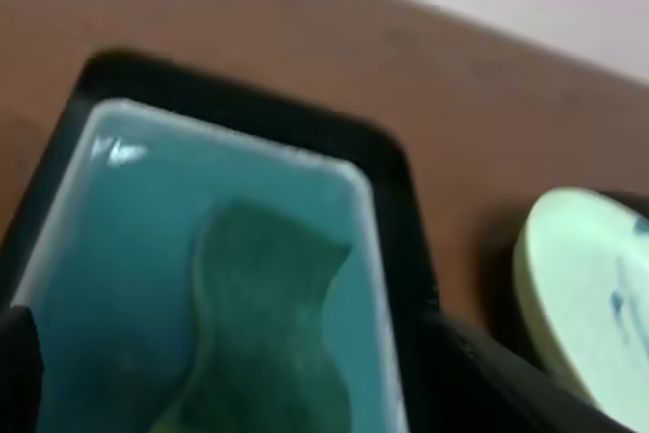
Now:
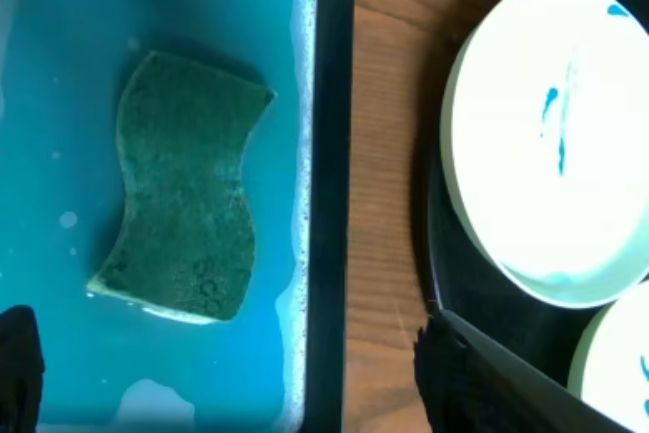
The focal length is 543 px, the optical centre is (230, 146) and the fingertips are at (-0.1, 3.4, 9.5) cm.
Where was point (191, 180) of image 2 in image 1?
[274, 319]
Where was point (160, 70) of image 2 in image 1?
[240, 211]
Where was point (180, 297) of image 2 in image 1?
out of view
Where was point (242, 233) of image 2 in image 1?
[334, 387]
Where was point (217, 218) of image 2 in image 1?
[305, 364]
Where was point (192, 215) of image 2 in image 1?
[278, 353]
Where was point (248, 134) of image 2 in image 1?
[329, 285]
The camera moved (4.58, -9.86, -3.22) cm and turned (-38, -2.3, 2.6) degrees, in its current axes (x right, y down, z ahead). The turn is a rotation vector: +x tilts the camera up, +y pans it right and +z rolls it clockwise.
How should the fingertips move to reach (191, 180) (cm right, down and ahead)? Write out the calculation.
In image 1: (274, 319)
Lens distortion: small
Without the rotation = (274, 319) rotated by (38, 2.3, -2.6) degrees = (297, -58)
Disparity in y = -58 - 180 = -238 px
Pixels from centre = -58 - 146 = -204 px
Depth = (focal length · move down - pixels from centre · move ahead) / disparity = (543 · (-9.86) - (-204) · (-3.22)) / (-238) = (-5353.98 - 656.88) / (-238) = -6010.86 / (-238) = 25.3 cm
Right of the camera = (x - centre x) · depth / focal length = (191 - 230) · 25.3 / 543 = -1.8 cm
Down from the camera = (y - centre y) · depth / focal length = (180 - 146) · 25.3 / 543 = 1.6 cm
From the fingertips = (right, down, depth) - fingertips = (-1.8, 1.6, 25.3) - (-0.1, 3.4, 9.5) = (-1.7, -1.8, 15.8) cm
Would the fingertips close on that exact spot? no
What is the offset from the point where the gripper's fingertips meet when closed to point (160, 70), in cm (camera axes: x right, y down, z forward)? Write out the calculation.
In image 1: (240, 211)
Lens distortion: small
Without the rotation = (240, 211) rotated by (38, 2.3, -2.6) degrees = (260, -184)
Disparity in y = -184 - 70 = -254 px
Pixels from centre = -184 - 146 = -330 px
Depth = (focal length · move down - pixels from centre · move ahead) / disparity = (543 · (-9.86) - (-330) · (-3.22)) / (-254) = (-5353.98 - 1062.6) / (-254) = -6416.58 / (-254) = 25.3 cm
Right of the camera = (x - centre x) · depth / focal length = (160 - 230) · 25.3 / 543 = -3.3 cm
Down from the camera = (y - centre y) · depth / focal length = (70 - 146) · 25.3 / 543 = -3.5 cm
From the fingertips = (right, down, depth) - fingertips = (-3.3, -3.5, 25.3) - (-0.1, 3.4, 9.5) = (-3.2, -6.9, 15.8) cm
Would the fingertips close on that exact spot? no
